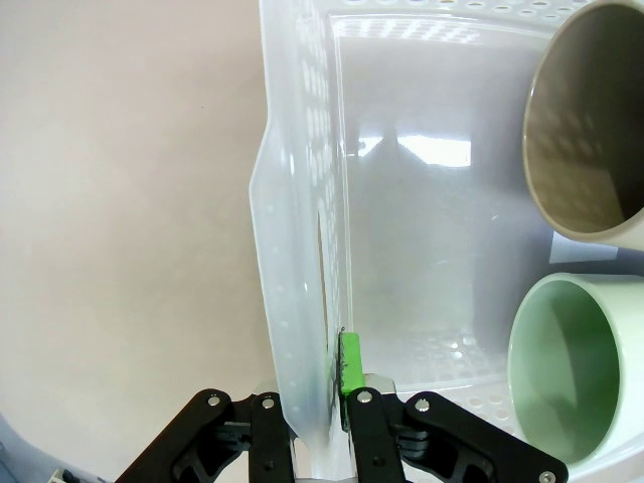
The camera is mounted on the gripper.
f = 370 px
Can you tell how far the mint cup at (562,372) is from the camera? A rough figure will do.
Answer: roughly 16 cm
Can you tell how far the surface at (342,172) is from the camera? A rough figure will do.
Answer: roughly 16 cm
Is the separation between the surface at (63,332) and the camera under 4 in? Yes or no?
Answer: no
